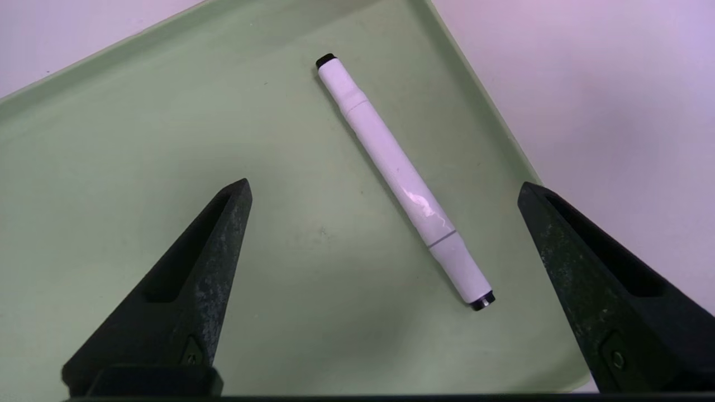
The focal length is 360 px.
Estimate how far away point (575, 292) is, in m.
0.09
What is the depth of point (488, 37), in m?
0.21
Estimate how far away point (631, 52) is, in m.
0.20
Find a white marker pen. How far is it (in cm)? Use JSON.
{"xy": [440, 236], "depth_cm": 17.0}
